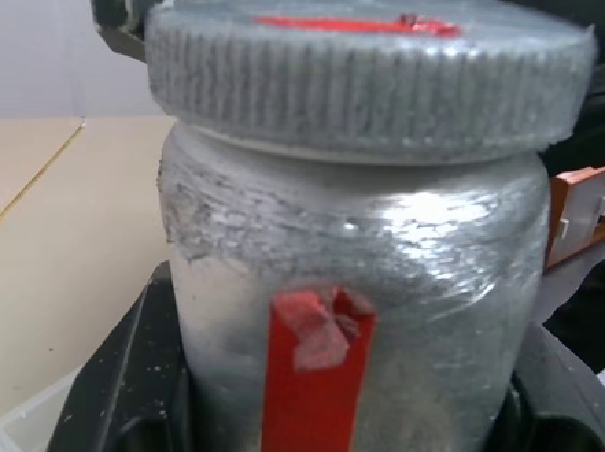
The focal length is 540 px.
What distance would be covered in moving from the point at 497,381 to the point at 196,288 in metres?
0.035

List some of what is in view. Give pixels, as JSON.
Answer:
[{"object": "jar", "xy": [351, 312]}]

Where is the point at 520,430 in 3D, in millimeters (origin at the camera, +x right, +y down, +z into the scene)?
(25, 24, 63)

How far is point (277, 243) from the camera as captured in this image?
0.054 m

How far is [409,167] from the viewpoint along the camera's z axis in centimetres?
5.4

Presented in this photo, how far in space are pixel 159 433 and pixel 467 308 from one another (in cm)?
3.5

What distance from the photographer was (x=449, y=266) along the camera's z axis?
5.5cm

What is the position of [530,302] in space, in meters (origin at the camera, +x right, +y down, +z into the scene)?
(0.026, 0.009, 0.062)

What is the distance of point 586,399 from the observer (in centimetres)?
6.3

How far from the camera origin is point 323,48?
0.050m

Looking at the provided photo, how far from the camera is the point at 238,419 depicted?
61 mm

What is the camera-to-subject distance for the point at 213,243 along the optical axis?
5.6cm

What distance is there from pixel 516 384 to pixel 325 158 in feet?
0.121

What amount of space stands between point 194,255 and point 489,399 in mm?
37

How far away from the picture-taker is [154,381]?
0.199 ft
